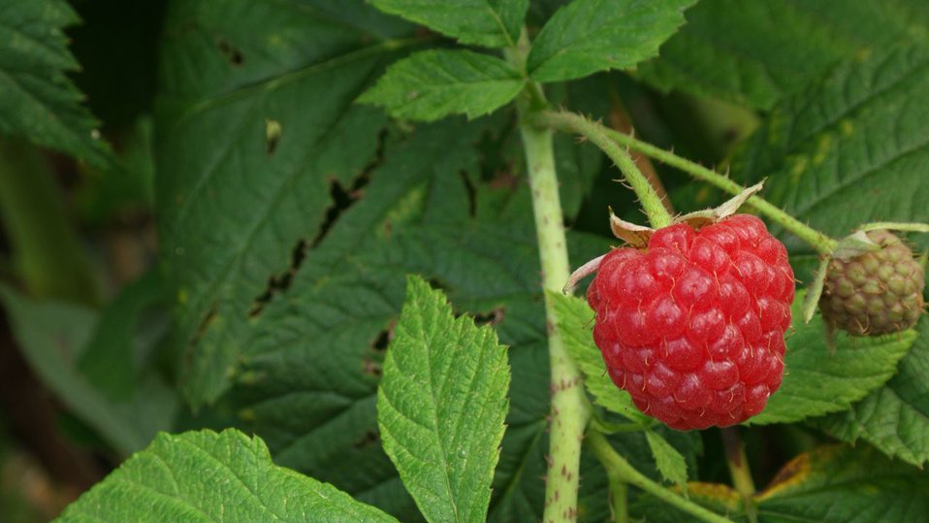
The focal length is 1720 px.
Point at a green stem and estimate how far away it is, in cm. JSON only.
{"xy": [700, 175], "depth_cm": 16.9}
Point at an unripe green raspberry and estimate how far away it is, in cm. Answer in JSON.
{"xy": [875, 289], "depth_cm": 16.2}
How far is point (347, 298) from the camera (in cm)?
19.7
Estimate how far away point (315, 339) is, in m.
0.196
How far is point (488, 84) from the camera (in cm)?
17.9
